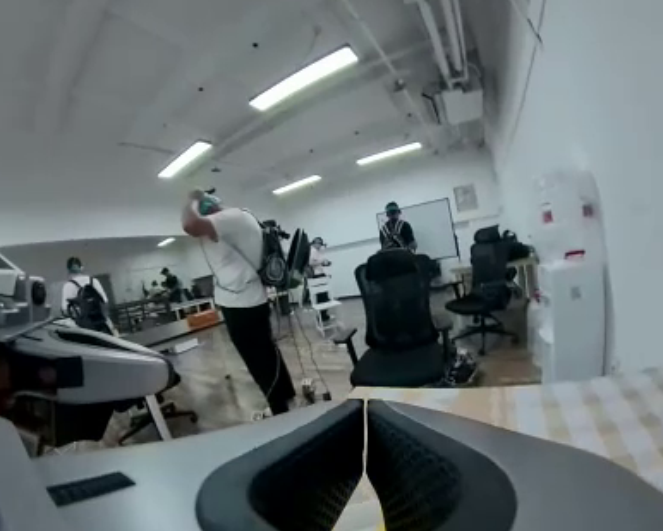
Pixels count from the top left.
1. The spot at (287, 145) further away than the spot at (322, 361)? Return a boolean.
True
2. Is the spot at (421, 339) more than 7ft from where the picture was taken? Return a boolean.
False
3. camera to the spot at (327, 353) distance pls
From where the picture was taken, the spot at (327, 353) is about 9ft away.
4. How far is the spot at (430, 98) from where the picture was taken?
By my estimate, the spot at (430, 98) is 9ft from the camera.
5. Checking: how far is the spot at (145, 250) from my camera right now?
By my estimate, the spot at (145, 250) is 17ft from the camera.
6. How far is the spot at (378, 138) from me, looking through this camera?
Looking through the camera, the spot at (378, 138) is about 14ft away.
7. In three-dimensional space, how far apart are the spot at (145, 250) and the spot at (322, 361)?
The spot at (145, 250) and the spot at (322, 361) sit about 16ft from each other.
